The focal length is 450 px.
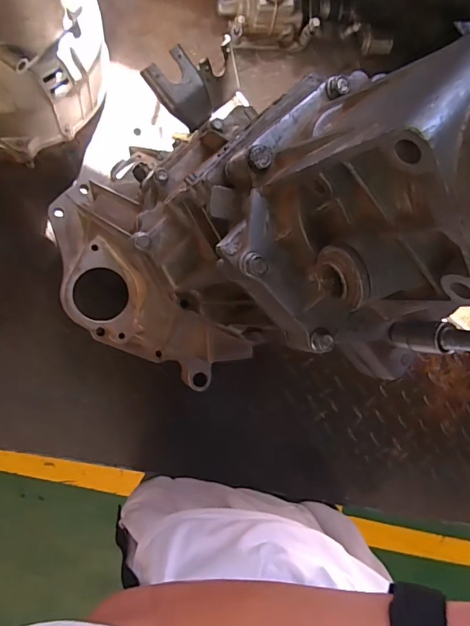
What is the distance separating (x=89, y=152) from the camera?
0.57 meters

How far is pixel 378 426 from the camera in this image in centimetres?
73.4

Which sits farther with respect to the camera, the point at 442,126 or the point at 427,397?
the point at 427,397

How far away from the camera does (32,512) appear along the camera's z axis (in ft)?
4.51

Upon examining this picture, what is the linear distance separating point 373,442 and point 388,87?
62.2 cm

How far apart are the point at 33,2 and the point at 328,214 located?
1.335 feet

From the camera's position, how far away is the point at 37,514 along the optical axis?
138.3 centimetres

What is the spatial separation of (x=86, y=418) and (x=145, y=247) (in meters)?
0.36

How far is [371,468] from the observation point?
74.1cm

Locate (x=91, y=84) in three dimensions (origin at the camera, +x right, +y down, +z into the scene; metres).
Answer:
(-0.187, -0.299, 0.586)

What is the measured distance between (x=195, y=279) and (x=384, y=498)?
0.55 m

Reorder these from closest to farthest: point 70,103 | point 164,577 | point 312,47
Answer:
point 164,577, point 70,103, point 312,47

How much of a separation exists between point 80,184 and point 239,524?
1.474 ft

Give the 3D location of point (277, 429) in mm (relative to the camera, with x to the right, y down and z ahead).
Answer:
(68, 187, 720)

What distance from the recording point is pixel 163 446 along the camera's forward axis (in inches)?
27.08

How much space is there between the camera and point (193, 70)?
0.44m

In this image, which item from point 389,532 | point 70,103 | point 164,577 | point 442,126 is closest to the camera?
point 442,126

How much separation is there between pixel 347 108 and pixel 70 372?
0.55 m

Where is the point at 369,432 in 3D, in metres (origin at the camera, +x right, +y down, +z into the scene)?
(0.221, 0.195, 0.734)

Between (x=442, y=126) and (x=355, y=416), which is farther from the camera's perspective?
(x=355, y=416)

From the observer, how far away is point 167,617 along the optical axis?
233 millimetres

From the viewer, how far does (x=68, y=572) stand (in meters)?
1.44
